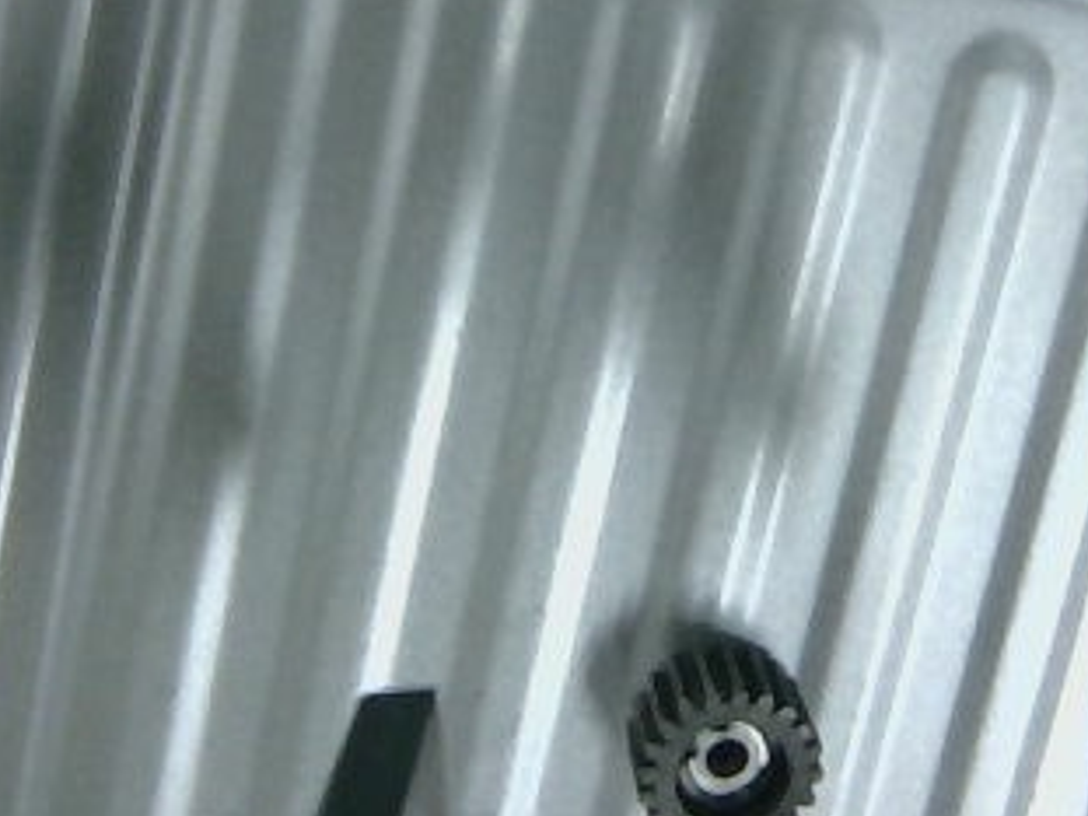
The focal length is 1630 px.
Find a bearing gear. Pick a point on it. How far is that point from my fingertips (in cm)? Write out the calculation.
Where the fingertips would meet: at (763, 765), depth ≈ 16.0 cm
Bearing gear: at (725, 754), depth ≈ 18.7 cm
Ahead = object depth - fingertip depth = 18.7 - 16.0 = 2.7 cm
Right of the fingertips ≈ -0.2 cm
Down from the fingertips ≈ 0.8 cm
Straight-line distance = sqrt(ahead^2 + right^2 + down^2) = sqrt(2.7^2 + (-0.2)^2 + 0.8^2) = 2.8 cm
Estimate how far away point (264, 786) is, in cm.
18.9
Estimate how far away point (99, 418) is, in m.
0.180
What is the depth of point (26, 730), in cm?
18.6
